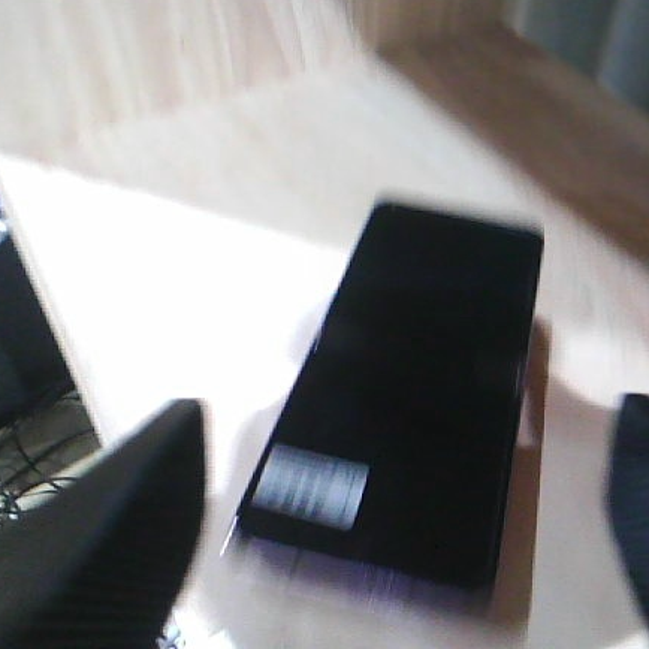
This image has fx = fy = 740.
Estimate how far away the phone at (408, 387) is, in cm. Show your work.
Actual span ≈ 7.6 cm
Opposite edges: (305, 360), (519, 416)
Span in pixels = √((519 − 305)² + (416 − 360)²) = 221 px
Depth = focal length × actual span / span in pixels = 740 × 7.6 / 221 = 25.4 cm
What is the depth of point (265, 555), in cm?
21.7
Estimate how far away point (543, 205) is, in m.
0.347
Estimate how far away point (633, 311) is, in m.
0.300
